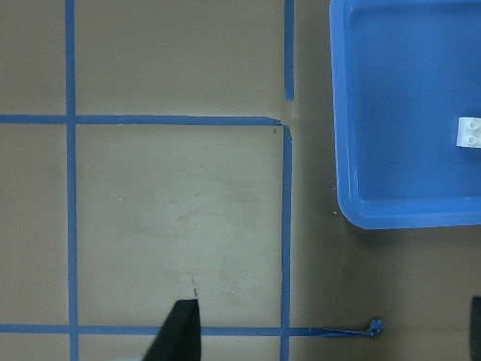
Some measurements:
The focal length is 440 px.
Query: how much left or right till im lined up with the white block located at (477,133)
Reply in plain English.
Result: Best guess: 17.3cm right.
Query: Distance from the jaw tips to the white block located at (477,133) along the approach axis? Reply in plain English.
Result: Approx. 32.4cm.
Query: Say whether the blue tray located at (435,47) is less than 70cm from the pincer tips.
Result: Yes.
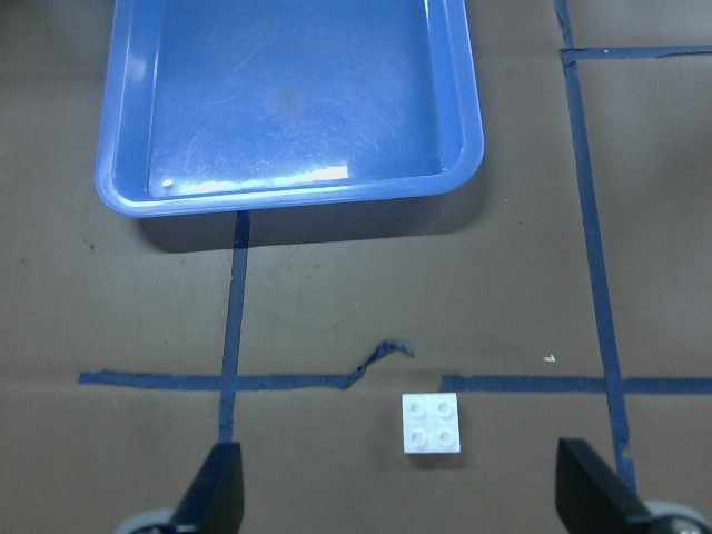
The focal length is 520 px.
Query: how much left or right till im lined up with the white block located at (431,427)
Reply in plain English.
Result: Best guess: 2.9cm right.
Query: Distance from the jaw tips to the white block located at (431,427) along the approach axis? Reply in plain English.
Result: Approx. 13.2cm.
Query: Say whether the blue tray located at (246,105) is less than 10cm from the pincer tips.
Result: No.
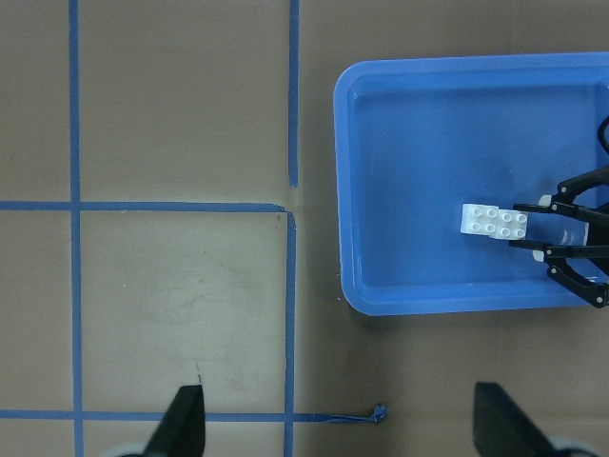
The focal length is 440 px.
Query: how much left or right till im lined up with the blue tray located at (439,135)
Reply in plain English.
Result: Best guess: 13.2cm right.
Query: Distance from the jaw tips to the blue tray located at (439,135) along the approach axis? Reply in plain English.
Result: Approx. 34.8cm.
